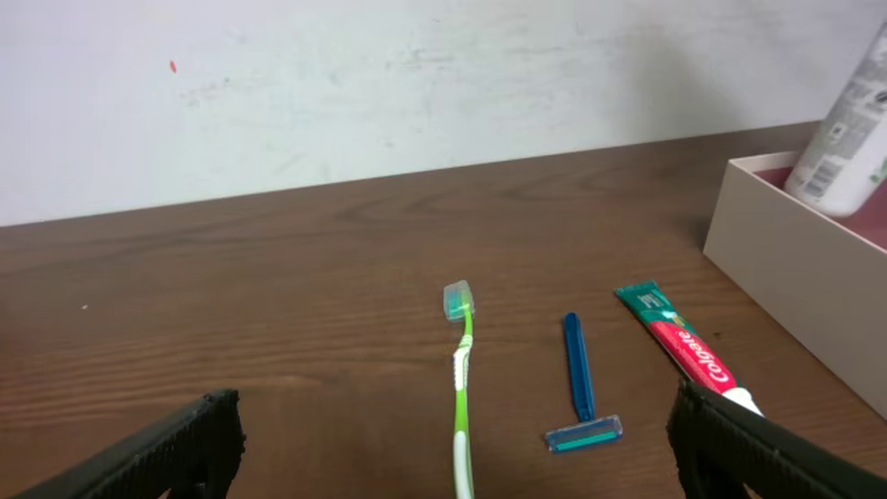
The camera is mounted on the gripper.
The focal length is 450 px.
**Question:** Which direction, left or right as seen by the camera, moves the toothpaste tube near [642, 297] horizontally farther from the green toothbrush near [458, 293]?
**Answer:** right

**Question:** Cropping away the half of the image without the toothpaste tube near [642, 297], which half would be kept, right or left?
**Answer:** right

